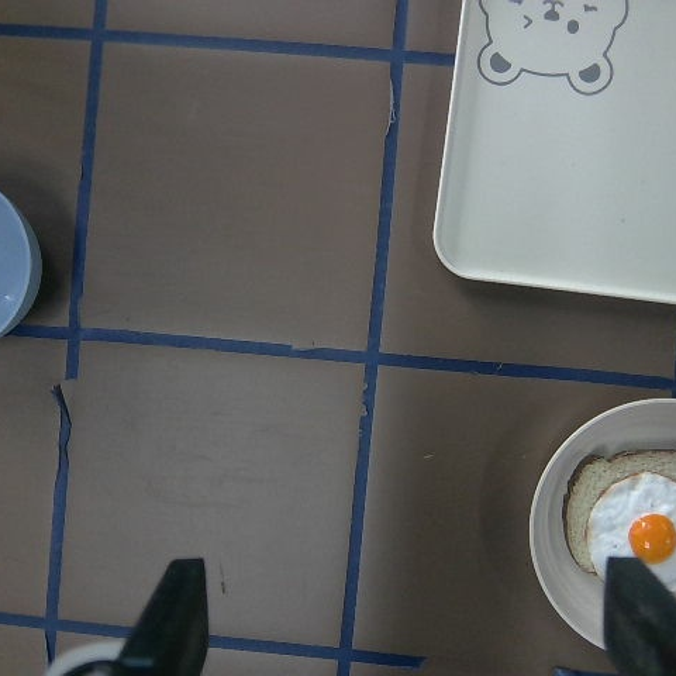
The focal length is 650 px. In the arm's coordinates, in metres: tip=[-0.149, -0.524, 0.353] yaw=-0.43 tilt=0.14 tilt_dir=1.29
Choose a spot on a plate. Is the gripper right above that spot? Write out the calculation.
Plate: at (652, 423)
Going straight down, the gripper lands at: (379, 426)
Error right in the picture ≈ 0.208 m
Error up in the picture ≈ -0.001 m
Picture right, in the arm's axes = (cos(yaw), sin(yaw)) = (cos(-0.43), sin(-0.43)) = (0.909, -0.417)
Picture up, in the arm's axes = (-sin(yaw), cos(yaw)) = (0.417, 0.909)
Move = error right × picture right + error up × picture up = 0.208 × (0.909, -0.417) + (-0.001) × (0.417, 0.909) = (0.189, -0.088) m
Target = tip + move = (-0.149, -0.524) + (0.189, -0.088) = (0.040, -0.612) m
Distance to move = √(0.189² + (-0.088)²) = 0.208 m
Lined up (within 0.02 m)? 0.208 ≥ 0.02, so no
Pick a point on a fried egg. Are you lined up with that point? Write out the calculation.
Fried egg: at (647, 517)
Going straight down, the gripper lands at: (379, 426)
Error right in the picture ≈ 0.195 m
Error up in the picture ≈ -0.069 m
Picture right, in the arm's axes = (cos(yaw), sin(yaw)) = (cos(-0.43), sin(-0.43)) = (0.909, -0.417)
Picture up, in the arm's axes = (-sin(yaw), cos(yaw)) = (0.417, 0.909)
Move = error right × picture right + error up × picture up = 0.195 × (0.909, -0.417) + (-0.069) × (0.417, 0.909) = (0.148, -0.144) m
Target = tip + move = (-0.149, -0.524) + (0.148, -0.144) = (-0.001, -0.668) m
Distance to move = √(0.148² + (-0.144)²) = 0.206 m
Lined up (within 0.02 m)? 0.206 ≥ 0.02, so no
